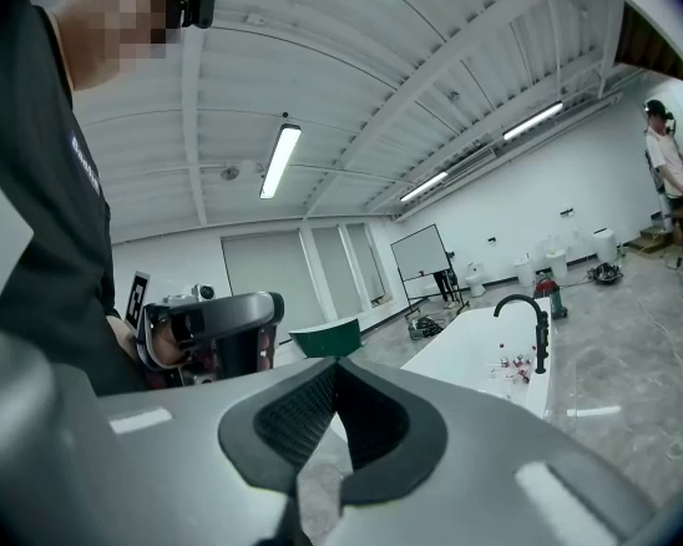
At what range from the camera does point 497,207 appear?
343.1 cm

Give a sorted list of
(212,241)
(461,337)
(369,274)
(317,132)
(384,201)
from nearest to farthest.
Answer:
(461,337), (317,132), (212,241), (384,201), (369,274)

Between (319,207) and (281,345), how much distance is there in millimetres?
2974

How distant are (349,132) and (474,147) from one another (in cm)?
284.0

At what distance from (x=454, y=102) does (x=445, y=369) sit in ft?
10.31

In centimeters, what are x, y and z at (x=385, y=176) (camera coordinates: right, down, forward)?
(88.9, -193.7, 345.8)

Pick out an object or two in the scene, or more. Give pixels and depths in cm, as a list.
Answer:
- tub (477,353): 131.2 cm

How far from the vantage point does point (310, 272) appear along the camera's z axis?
3990mm

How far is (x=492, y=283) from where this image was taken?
12.711 ft

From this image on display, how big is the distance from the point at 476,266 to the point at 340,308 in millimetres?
3329

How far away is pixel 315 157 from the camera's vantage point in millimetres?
2438

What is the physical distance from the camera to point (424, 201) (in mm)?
4564

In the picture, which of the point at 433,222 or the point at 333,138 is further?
the point at 433,222

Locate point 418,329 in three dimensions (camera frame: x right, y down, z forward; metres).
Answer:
(1.199, 0.898, 2.782)

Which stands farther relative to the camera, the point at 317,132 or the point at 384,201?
the point at 384,201

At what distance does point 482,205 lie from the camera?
3.69 metres

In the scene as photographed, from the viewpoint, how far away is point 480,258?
158.30 inches

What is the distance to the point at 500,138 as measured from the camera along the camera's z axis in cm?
244.0
